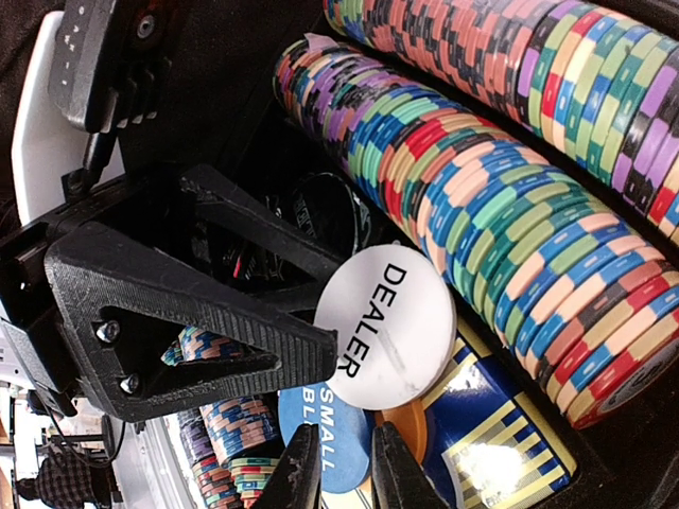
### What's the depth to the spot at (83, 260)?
7.2 cm

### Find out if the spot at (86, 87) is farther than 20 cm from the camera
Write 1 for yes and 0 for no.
0

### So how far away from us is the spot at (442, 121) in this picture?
9.7 cm

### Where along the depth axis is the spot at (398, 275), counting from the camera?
10.1 cm

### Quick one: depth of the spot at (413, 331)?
9.4 cm

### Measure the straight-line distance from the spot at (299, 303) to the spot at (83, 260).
8.2 cm

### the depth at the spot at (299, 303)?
13.7 cm

